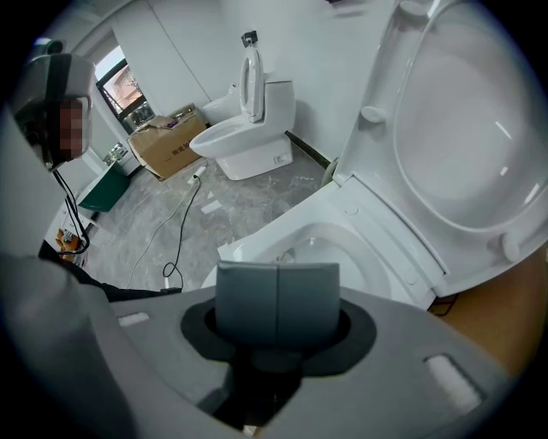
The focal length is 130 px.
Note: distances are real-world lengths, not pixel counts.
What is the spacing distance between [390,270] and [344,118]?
29.14 inches

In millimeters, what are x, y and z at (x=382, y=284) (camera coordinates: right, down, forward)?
(227, 144, 209)

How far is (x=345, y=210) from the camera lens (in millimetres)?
269

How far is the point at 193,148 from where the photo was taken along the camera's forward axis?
70.9 centimetres

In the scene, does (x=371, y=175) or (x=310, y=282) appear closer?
(x=310, y=282)

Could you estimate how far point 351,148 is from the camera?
0.233 m

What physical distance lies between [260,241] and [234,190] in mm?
802

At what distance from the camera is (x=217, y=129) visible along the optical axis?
0.847m

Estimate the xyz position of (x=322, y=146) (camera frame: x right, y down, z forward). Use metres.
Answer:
(0.347, -0.517, 0.856)

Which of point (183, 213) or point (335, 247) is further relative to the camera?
point (183, 213)

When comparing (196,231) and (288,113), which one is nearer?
(288,113)

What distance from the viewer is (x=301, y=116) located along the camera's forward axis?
2.822ft

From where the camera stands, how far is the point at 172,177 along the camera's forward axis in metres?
1.306

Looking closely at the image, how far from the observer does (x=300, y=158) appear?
41.93 inches

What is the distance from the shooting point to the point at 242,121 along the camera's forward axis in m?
0.848

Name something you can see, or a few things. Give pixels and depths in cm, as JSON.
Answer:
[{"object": "bowl", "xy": [342, 248], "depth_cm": 32.4}]

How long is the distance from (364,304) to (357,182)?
0.278 meters

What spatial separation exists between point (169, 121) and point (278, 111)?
4.573 ft
